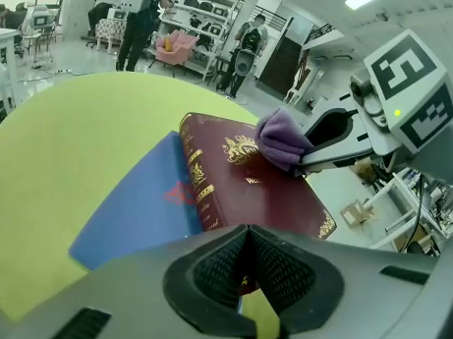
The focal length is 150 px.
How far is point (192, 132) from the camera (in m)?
0.181
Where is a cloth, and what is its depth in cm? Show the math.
Position in the image: (281, 139)
Endpoints: (263, 117), (298, 164)
Span in the image = sqrt((298 - 263)**2 + (164 - 117)**2) = 59 px
Real span ~ 7.9 cm
Depth = focal length * real span / span in the image = 150 * 7.9 / 59 = 20.1 cm
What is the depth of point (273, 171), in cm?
20.1
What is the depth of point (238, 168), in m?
0.173
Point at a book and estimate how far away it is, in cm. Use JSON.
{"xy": [256, 199], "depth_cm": 15.3}
